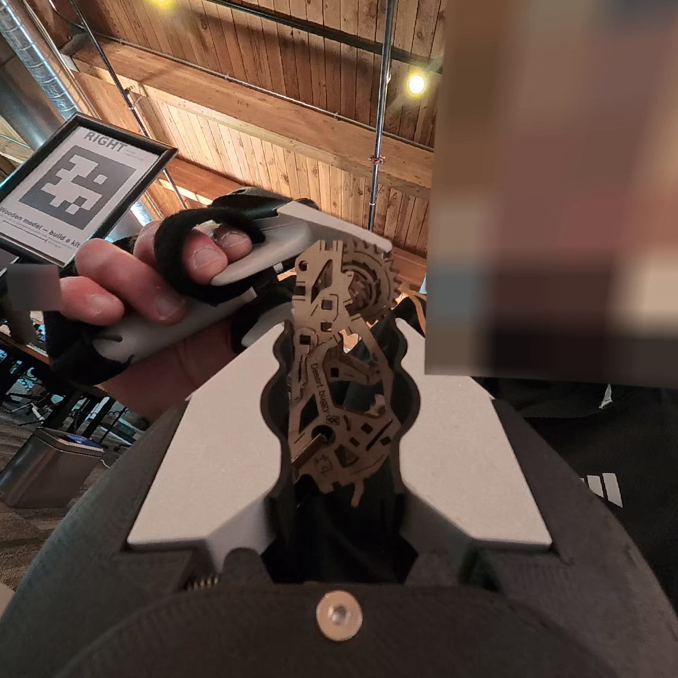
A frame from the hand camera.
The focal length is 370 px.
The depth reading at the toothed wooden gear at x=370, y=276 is 5 inches.
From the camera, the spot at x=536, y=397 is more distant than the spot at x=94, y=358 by 7 inches.
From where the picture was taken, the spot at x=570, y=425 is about 13 inches away.
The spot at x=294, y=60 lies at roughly 119 inches from the camera.
